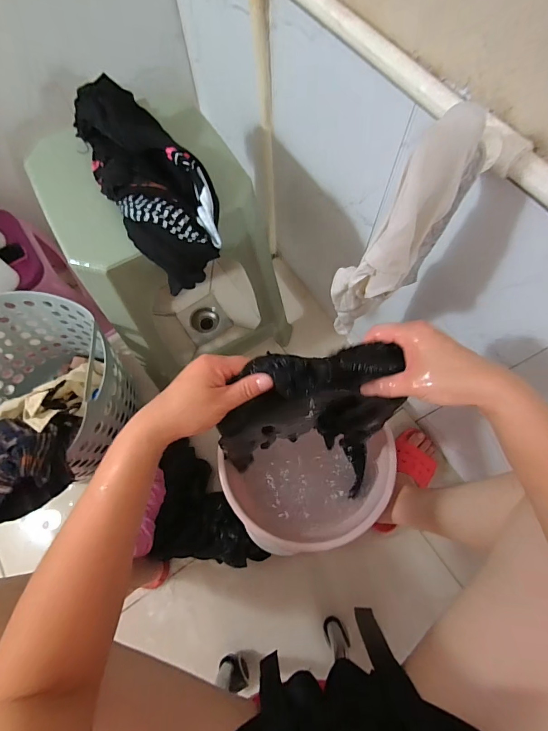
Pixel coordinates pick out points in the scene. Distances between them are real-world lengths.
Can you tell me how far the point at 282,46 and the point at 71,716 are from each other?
2.673 ft

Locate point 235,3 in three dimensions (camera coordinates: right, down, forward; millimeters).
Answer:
(-64, -607, 599)

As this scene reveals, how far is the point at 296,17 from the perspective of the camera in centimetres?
49.7

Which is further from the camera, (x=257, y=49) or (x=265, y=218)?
(x=265, y=218)

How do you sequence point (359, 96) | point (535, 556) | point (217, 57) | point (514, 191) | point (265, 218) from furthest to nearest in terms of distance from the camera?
point (265, 218), point (217, 57), point (359, 96), point (535, 556), point (514, 191)

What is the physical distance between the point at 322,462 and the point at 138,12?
40.41 inches

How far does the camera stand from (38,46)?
701 mm

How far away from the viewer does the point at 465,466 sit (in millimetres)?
830

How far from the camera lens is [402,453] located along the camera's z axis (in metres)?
0.842

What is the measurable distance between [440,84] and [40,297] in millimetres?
759

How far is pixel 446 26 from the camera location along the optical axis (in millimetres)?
350

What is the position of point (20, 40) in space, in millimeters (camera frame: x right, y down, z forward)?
(-480, -615, 678)

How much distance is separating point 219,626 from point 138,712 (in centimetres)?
46.7

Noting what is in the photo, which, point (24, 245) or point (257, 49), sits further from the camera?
point (24, 245)

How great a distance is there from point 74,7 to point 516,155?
0.860 metres

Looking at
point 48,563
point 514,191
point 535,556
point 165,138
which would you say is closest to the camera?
point 48,563

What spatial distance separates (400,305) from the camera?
0.701 m

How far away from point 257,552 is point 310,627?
198 mm

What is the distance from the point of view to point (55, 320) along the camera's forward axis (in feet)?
2.689

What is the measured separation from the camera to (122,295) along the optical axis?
1.815 ft

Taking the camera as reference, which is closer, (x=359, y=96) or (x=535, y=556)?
(x=535, y=556)

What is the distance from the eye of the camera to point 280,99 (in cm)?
63.6

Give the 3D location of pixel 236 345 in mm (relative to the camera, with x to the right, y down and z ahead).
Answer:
(-94, -51, 907)
